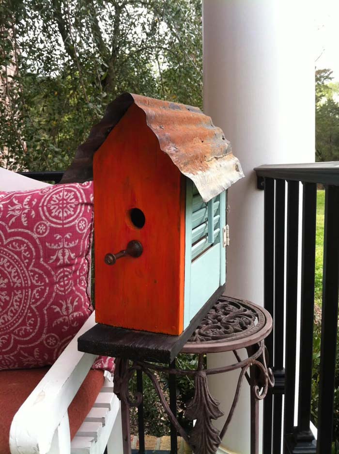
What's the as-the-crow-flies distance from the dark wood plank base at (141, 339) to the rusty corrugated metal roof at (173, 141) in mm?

351

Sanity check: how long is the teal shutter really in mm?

288

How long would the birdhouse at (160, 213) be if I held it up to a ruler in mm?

417

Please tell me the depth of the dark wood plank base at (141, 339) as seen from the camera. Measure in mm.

1129

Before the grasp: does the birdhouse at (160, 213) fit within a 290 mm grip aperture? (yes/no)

yes

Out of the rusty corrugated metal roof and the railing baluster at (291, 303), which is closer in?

rusty corrugated metal roof

